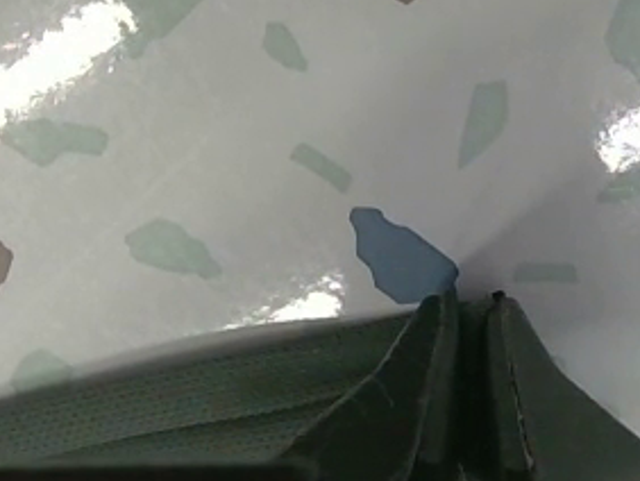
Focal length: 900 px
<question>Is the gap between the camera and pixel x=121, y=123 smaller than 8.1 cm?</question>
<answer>no</answer>
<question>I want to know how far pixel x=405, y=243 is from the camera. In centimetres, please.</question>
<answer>14.8 cm</answer>
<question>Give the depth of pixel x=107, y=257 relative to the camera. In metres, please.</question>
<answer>0.157 m</answer>
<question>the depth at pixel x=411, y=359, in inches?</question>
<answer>4.4 in</answer>
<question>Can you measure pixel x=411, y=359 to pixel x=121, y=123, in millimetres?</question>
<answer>65 mm</answer>
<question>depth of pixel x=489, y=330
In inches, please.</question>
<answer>4.9 in</answer>
